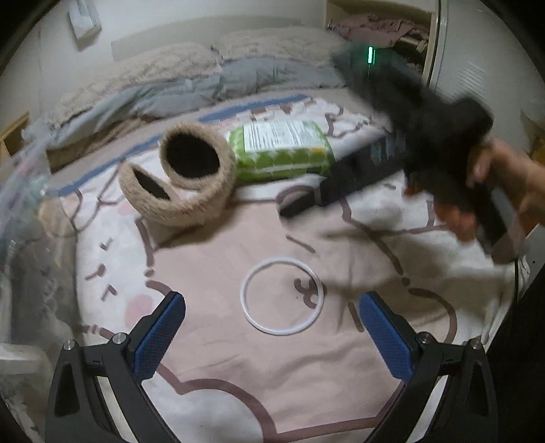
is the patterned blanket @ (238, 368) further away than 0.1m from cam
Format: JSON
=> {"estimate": true}
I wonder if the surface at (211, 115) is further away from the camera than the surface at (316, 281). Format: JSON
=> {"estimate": true}
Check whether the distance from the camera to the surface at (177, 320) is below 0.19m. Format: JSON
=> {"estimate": true}
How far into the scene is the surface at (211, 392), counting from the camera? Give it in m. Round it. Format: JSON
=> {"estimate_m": 0.14}
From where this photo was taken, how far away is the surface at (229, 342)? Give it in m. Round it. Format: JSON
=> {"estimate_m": 0.18}
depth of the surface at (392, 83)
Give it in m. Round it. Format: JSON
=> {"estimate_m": 0.09}
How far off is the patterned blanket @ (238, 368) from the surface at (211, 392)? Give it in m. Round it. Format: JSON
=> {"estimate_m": 0.04}
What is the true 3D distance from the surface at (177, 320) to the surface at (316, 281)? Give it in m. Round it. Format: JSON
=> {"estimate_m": 0.15}
